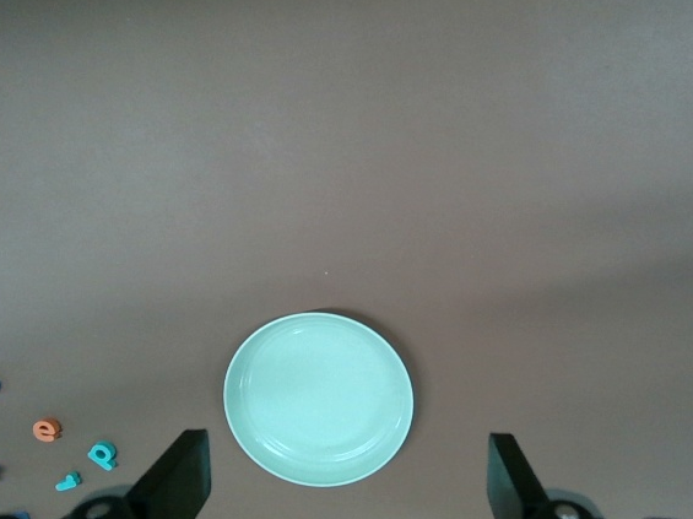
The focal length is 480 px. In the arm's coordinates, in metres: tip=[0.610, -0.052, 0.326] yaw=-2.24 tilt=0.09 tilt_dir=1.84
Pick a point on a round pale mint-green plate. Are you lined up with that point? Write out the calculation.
Round pale mint-green plate: pixel (320, 398)
Going straight down, the gripper lands at: (386, 270)
Gap right in the picture ≈ -0.072 m
Gap up in the picture ≈ -0.140 m
Picture right, in the arm's axes = (cos(yaw), sin(yaw)) = (cos(-2.24), sin(-2.24)) = (-0.620, -0.784)
Picture up, in the arm's axes = (-sin(yaw), cos(yaw)) = (0.784, -0.620)
Move = gap right * picture right + gap up * picture up = -0.072 * (-0.620, -0.784) + (-0.140) * (0.784, -0.620) = (-0.065, 0.143) m
Target = tip + move = (0.610, -0.052) + (-0.065, 0.143) = (0.545, 0.091) m
Distance to move = sqrt((-0.065)^2 + 0.143^2) = 0.157 m
Lined up (within 0.02 m)? 0.157 >= 0.02, so no
